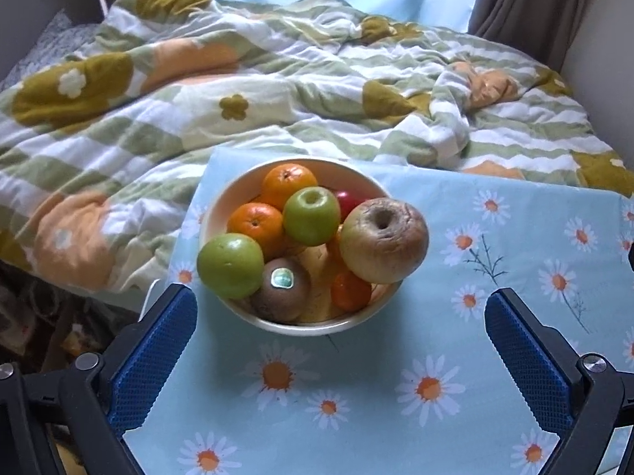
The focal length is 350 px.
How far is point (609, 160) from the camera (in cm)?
66.4
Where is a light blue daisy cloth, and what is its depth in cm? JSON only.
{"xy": [402, 418], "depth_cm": 24.4}
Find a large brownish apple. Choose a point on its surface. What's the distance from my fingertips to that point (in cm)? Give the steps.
Where the fingertips would meet: at (342, 279), depth ≈ 13.1 cm
Large brownish apple: at (384, 242), depth ≈ 25.5 cm
Ahead = object depth - fingertip depth = 25.5 - 13.1 = 12.4 cm
Right of the fingertips ≈ 3.1 cm
Down from the fingertips ≈ 0.5 cm
Straight-line distance = sqrt(ahead^2 + right^2 + down^2) = sqrt(12.4^2 + 3.1^2 + 0.5^2) = 12.8 cm
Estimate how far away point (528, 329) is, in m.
0.086
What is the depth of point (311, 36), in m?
1.003
